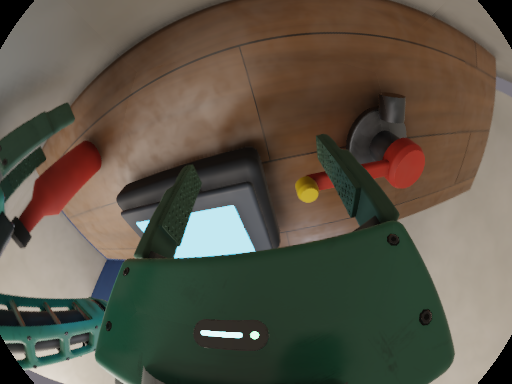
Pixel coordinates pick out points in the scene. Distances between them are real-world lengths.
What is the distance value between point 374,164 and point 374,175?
1.2cm

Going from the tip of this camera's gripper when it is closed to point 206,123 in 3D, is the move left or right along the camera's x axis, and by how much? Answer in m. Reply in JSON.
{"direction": "left", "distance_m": 0.055}

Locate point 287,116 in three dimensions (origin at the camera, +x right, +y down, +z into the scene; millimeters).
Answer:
(35, -83, 181)

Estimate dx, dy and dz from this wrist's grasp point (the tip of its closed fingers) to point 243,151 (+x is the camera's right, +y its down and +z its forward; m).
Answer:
(-0.012, -0.017, 0.041)

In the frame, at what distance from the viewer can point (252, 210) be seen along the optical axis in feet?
0.62

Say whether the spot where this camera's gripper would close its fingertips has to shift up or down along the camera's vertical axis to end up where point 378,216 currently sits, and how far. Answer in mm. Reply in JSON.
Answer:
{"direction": "down", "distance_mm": 37}

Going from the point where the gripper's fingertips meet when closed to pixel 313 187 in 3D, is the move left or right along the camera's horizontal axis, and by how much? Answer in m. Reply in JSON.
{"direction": "right", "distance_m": 0.051}

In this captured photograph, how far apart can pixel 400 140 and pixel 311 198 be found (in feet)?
0.39

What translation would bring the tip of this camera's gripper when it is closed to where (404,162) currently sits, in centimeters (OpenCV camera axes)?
(14.9, -0.3, -1.4)

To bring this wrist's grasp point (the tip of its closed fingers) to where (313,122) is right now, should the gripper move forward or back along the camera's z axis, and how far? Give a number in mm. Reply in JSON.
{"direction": "forward", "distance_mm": 40}

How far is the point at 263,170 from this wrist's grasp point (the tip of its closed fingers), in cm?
6.4

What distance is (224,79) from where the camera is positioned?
0.15m

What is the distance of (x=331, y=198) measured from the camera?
25.3 centimetres

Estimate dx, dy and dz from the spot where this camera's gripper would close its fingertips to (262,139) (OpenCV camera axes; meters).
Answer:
(0.009, -0.034, 0.054)

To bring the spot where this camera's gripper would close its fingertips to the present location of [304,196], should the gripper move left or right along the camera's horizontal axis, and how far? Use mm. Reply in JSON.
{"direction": "right", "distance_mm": 44}

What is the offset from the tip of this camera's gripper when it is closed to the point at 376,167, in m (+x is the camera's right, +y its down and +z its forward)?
(0.120, 0.002, 0.001)

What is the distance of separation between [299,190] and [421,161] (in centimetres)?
14.4

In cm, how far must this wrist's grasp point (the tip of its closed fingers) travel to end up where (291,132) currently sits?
7.7

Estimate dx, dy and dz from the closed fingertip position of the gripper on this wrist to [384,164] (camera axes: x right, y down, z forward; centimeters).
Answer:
(13.0, -0.1, -0.1)

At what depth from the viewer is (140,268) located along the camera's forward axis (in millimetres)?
53
